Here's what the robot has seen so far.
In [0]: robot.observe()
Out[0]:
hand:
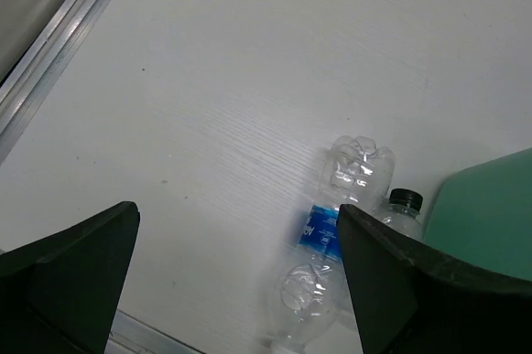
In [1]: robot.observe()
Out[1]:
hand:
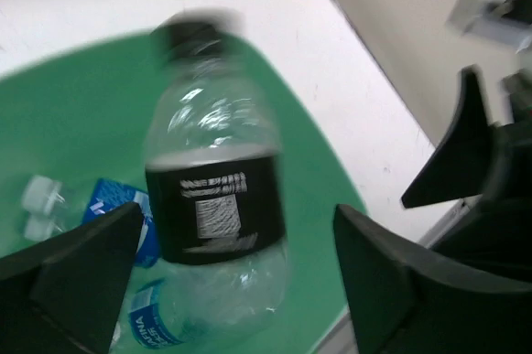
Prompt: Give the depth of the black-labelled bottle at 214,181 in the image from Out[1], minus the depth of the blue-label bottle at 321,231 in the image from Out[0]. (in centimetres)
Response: -19 cm

